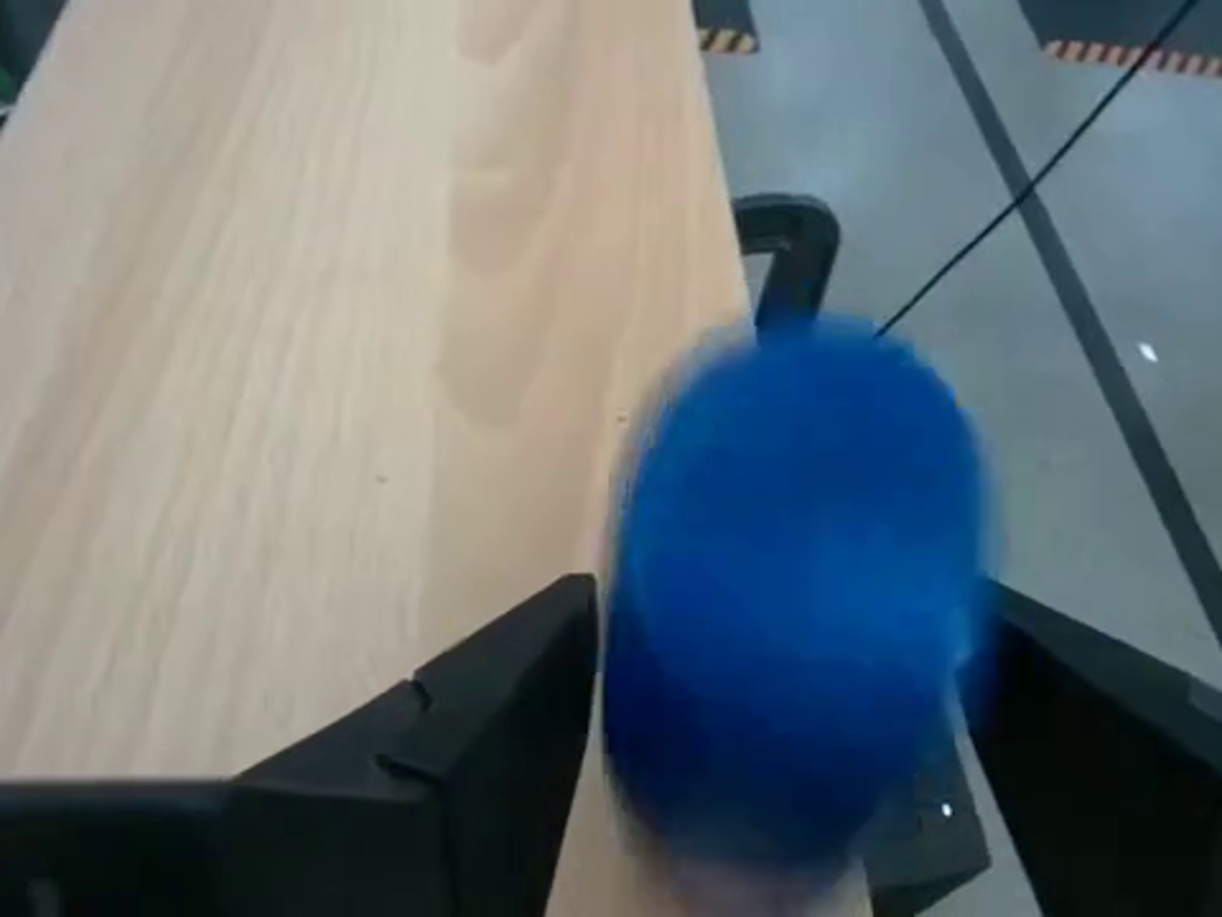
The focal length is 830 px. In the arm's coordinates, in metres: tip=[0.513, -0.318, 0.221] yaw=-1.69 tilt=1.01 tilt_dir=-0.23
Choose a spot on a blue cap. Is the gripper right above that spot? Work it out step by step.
Blue cap: pixel (793, 599)
Where the gripper would land: (788, 604)
Offset right in the picture ≈ -0.007 m
Offset up in the picture ≈ -0.014 m
Picture right, in the arm's axes = (cos(yaw), sin(yaw)) = (cos(-1.69), sin(-1.69)) = (-0.119, -0.993)
Picture up, in the arm's axes = (-sin(yaw), cos(yaw)) = (0.993, -0.119)
Move = offset right × picture right + offset up × picture up = -0.007 × (-0.119, -0.993) + (-0.014) × (0.993, -0.119) = (-0.013, 0.009) m
Target = tip + move = (0.513, -0.318) + (-0.013, 0.009) = (0.500, -0.309) m
Length of the move = √((-0.013)² + 0.009²) = 0.016 m
Lined up (within 0.02 m)? 0.016 < 0.02, so yes
